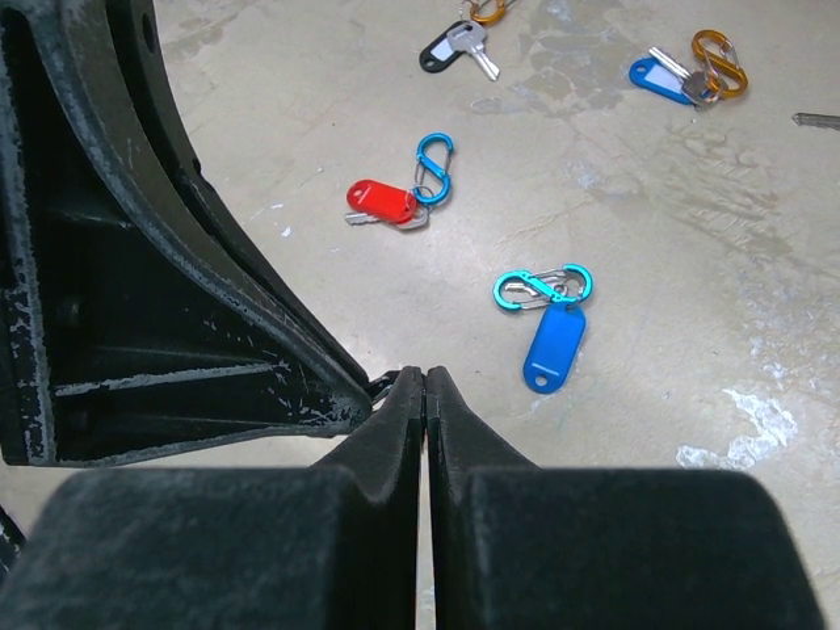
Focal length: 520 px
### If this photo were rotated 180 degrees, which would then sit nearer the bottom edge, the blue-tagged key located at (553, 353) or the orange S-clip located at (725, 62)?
the orange S-clip

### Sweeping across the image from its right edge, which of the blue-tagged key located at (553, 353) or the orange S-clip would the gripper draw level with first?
the orange S-clip

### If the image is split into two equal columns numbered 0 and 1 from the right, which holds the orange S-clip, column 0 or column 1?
column 0

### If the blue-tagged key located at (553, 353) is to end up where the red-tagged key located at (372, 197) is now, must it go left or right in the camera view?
left

